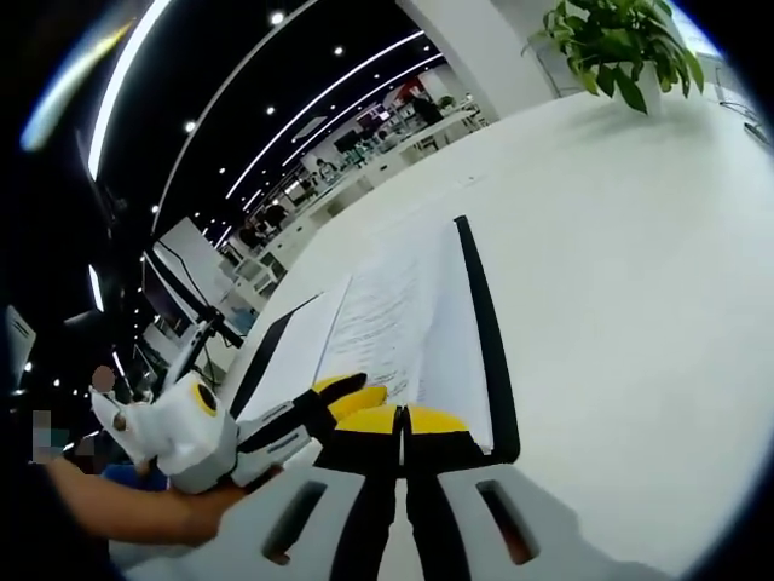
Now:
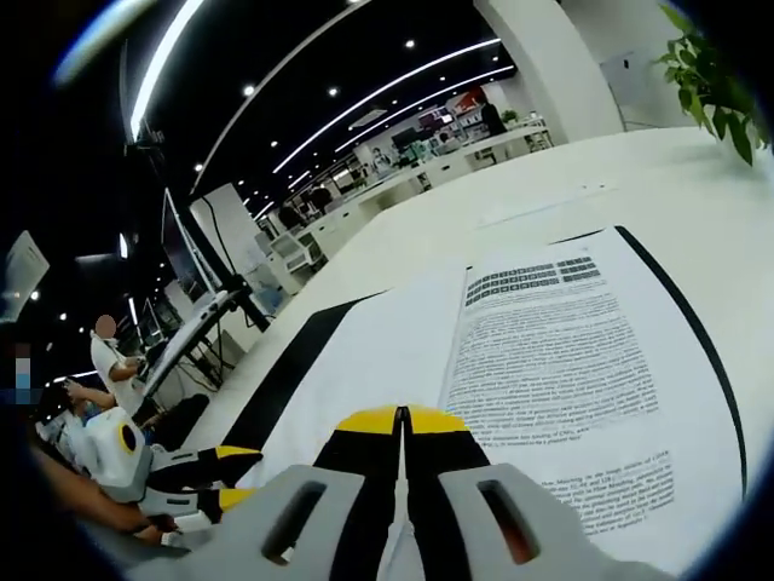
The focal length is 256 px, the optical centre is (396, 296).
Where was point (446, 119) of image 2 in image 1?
[384, 116]
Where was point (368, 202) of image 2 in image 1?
[318, 212]
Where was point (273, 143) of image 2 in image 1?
[221, 170]
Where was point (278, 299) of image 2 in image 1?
[252, 321]
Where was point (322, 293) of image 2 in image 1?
[277, 304]
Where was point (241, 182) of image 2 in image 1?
[197, 214]
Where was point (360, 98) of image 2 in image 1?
[298, 111]
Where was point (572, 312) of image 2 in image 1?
[394, 292]
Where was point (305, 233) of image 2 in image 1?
[265, 252]
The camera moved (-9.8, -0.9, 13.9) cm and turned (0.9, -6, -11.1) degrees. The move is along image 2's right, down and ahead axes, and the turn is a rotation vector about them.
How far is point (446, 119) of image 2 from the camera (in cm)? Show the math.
Same point in image 1: (384, 116)
Lens distortion: too large to triangulate
Depth by eye ≈ 396.6 cm
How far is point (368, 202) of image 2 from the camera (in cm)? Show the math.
Same point in image 1: (318, 212)
Lens distortion: small
Corrected for the turn = (318, 212) rotated by (-0.9, 6, 11.1) degrees = (363, 208)
Parallax in y = 208 - 202 = 6 px, too small to triangulate
Depth by eye ≈ 263.6 cm
